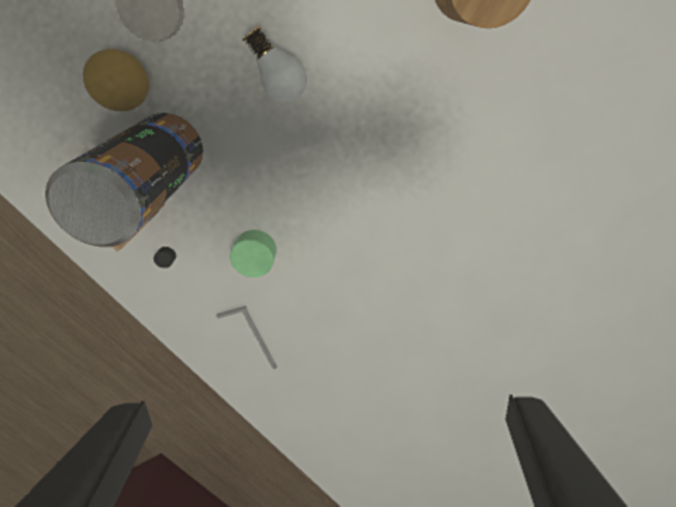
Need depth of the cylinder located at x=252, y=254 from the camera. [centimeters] Somewhere near 41.8 centimeters.
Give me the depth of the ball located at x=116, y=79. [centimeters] I'd estimate 33.6 centimeters.
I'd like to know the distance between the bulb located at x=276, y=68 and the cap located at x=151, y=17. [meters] It's about 0.095 meters.
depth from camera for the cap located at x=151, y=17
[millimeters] Approximately 342 millimeters.
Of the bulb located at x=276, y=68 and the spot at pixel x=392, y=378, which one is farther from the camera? The farther one is the spot at pixel x=392, y=378.
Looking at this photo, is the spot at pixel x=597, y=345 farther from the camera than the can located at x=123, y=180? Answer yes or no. yes
